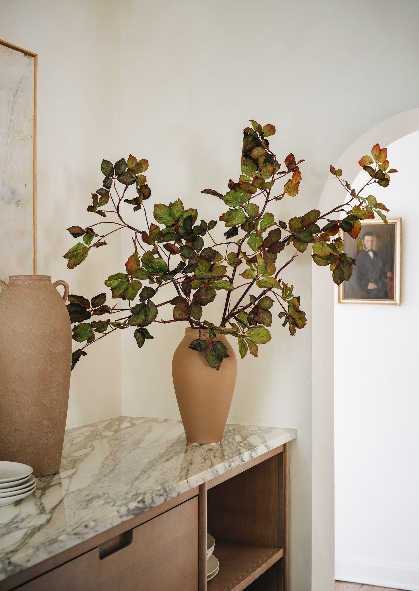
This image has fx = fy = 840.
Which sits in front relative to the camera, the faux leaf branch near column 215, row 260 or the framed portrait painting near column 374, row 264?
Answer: The faux leaf branch is closest.
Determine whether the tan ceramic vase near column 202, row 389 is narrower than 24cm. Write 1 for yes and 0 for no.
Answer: 1
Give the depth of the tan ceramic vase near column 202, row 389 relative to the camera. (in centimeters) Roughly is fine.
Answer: 236cm.
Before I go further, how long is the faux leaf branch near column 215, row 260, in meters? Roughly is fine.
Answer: Best guess, 0.96m.
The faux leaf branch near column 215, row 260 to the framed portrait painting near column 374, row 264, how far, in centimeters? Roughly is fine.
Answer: About 158cm apart.
